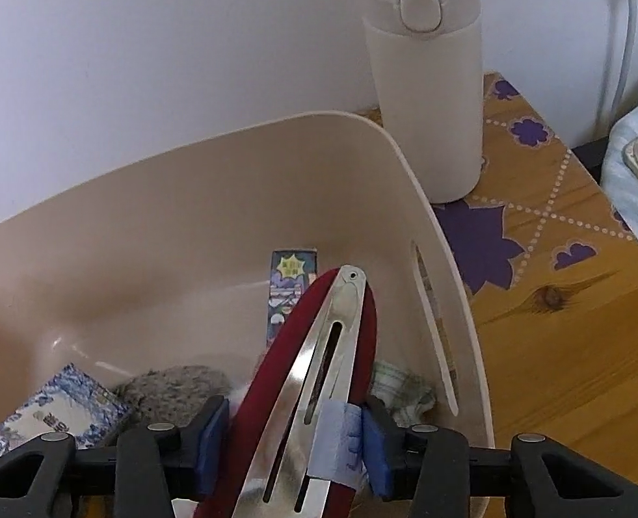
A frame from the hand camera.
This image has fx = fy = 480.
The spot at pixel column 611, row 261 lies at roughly 0.247 meters from the camera.
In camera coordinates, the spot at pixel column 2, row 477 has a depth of 0.060 meters.
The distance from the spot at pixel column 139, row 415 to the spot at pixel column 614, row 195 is 0.345 meters.
